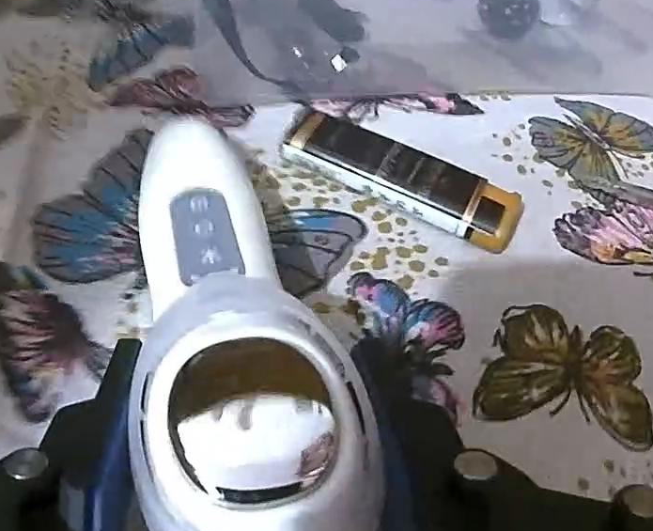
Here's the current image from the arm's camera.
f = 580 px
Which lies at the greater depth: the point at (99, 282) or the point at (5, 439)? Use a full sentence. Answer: Between the point at (99, 282) and the point at (5, 439), the object deeper in the scene is the point at (99, 282).
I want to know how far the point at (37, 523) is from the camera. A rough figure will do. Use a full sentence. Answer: The picture puts the point at (37, 523) at a depth of 67 millimeters.
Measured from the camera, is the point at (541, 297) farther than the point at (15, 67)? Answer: No
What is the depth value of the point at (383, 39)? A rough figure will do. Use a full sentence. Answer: Looking through the camera, the point at (383, 39) is about 198 millimeters away.
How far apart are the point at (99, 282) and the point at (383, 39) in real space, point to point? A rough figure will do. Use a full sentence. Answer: The 3D distance between the point at (99, 282) and the point at (383, 39) comes to 130 millimeters.
